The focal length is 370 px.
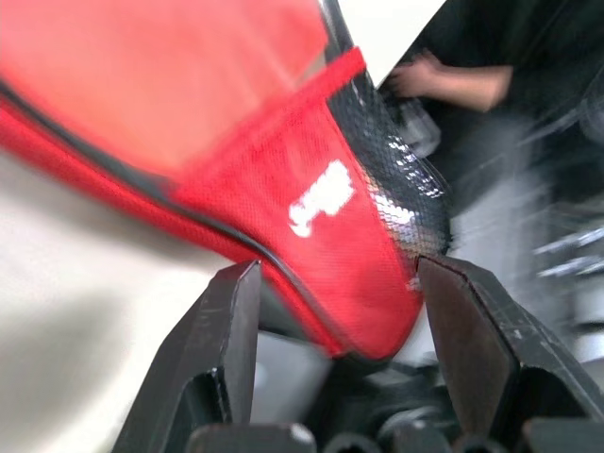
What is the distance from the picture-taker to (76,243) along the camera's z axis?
116mm

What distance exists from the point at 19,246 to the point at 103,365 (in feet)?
0.153

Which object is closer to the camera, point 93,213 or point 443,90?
point 93,213

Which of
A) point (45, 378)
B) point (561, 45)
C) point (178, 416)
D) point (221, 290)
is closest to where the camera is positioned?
point (178, 416)

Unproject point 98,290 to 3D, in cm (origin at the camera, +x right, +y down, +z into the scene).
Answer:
(-6.7, 2.1, 12.1)

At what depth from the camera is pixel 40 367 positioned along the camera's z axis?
0.110 metres

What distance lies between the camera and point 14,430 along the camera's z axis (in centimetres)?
10.5

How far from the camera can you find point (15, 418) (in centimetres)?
10.5

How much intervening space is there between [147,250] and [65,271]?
0.081 feet

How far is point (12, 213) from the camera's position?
0.346ft

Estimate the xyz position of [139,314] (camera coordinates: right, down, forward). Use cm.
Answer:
(-5.7, 3.0, 12.9)

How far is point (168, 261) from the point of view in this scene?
128mm

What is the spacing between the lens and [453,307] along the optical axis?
0.273 ft

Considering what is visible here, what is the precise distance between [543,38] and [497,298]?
3.275 ft

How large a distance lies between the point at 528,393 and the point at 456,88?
36.45 inches

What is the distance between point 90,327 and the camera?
0.120 meters

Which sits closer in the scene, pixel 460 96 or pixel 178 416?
pixel 178 416

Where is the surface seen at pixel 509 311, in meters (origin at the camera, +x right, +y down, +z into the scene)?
(0.039, 0.016, 0.070)

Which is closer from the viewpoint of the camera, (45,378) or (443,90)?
(45,378)

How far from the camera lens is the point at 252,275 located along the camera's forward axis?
0.314ft

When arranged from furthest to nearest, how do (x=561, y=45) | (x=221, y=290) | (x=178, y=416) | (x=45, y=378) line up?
(x=561, y=45)
(x=45, y=378)
(x=221, y=290)
(x=178, y=416)
